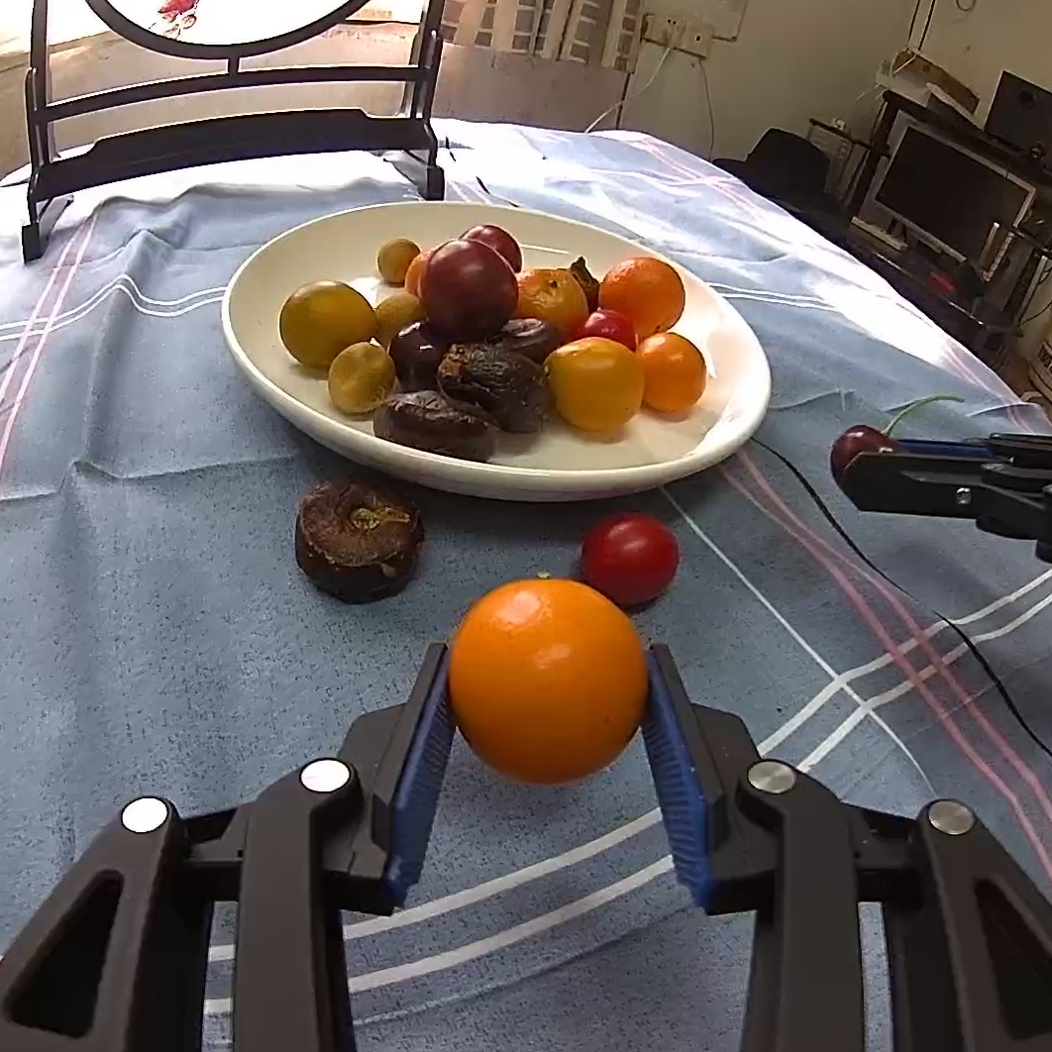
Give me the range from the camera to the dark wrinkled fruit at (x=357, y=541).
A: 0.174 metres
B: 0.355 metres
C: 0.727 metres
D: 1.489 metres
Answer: A
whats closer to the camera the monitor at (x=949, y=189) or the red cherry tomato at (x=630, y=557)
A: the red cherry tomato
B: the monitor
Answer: A
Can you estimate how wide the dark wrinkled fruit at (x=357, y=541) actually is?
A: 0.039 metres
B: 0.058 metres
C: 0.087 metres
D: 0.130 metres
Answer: A
